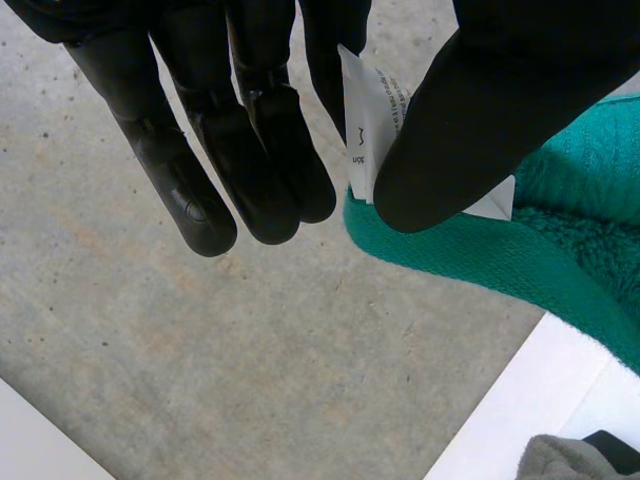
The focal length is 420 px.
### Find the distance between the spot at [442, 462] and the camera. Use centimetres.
It's roughly 56.0cm from the lens.

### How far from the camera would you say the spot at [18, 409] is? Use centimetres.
It's roughly 56.8cm from the lens.

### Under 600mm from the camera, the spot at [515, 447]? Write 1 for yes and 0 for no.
1

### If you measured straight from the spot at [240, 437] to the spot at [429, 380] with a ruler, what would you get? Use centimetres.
~28.0cm

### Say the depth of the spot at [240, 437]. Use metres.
About 0.575m from the camera.

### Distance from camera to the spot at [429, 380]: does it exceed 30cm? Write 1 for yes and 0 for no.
1

